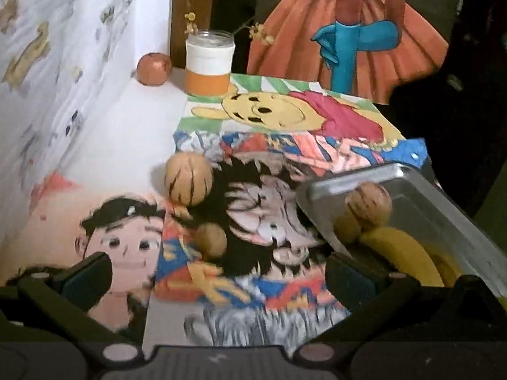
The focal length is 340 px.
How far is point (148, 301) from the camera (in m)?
0.245
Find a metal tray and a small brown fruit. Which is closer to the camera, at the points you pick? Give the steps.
Metal tray: pixel (454, 219), depth ≈ 34.2 cm
Small brown fruit: pixel (210, 239), depth ≈ 28.0 cm
Compare the depths: 28.0 < 34.2
Closer to the camera: small brown fruit
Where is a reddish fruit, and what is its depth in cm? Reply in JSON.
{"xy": [153, 68], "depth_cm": 57.0}
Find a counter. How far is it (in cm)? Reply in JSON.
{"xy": [124, 131], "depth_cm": 45.3}
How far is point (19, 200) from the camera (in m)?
0.237
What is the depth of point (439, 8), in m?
0.723
